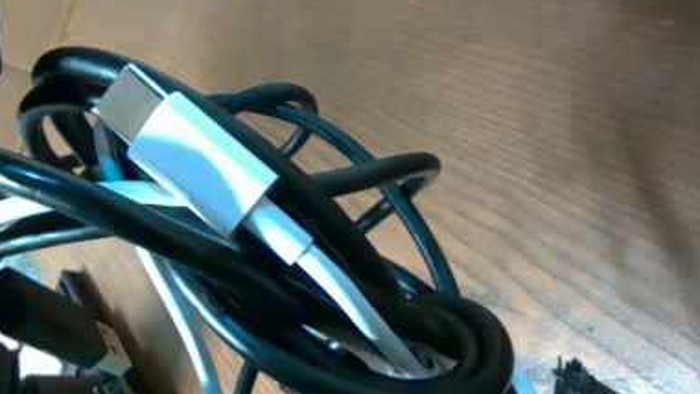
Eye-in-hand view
Between pixel [220, 347] and pixel [570, 74], which is at greater depth?
A: pixel [570, 74] B: pixel [220, 347]
B
Between pixel [430, 11] and pixel [525, 81], which is at greater depth?
A: pixel [430, 11] B: pixel [525, 81]
A
Between pixel [544, 359] and pixel [317, 297], which is at greater depth?
A: pixel [317, 297] B: pixel [544, 359]
B
Estimate depth: pixel [612, 52].
A: 0.251 meters B: 0.452 meters C: 0.814 meters
A
